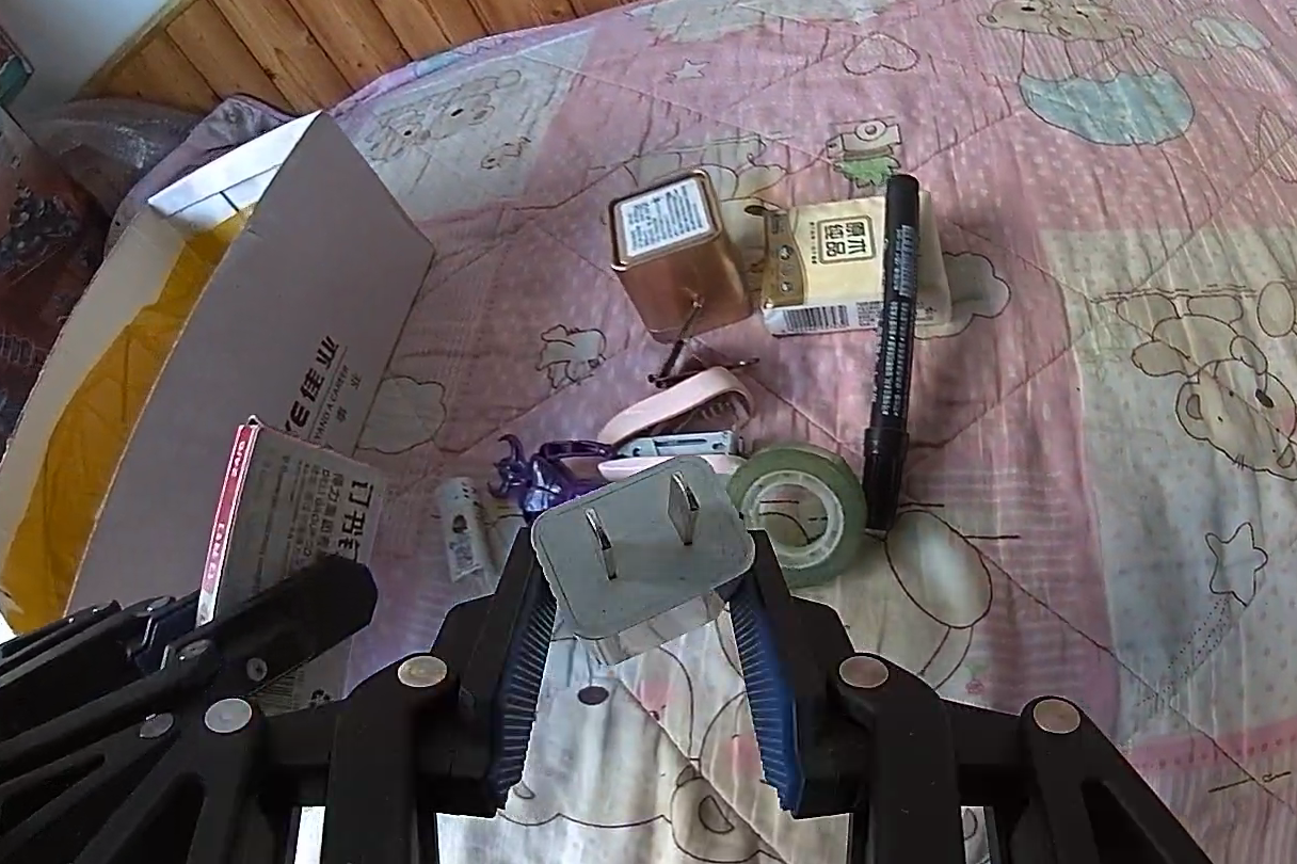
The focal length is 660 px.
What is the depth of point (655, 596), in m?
0.099
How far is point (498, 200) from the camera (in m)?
0.401
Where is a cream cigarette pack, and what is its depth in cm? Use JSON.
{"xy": [839, 277], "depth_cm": 24.5}
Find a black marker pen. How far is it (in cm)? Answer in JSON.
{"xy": [893, 347], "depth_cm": 21.7}
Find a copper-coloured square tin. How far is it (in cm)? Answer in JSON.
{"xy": [674, 261], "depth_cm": 25.4}
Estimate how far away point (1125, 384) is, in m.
0.198
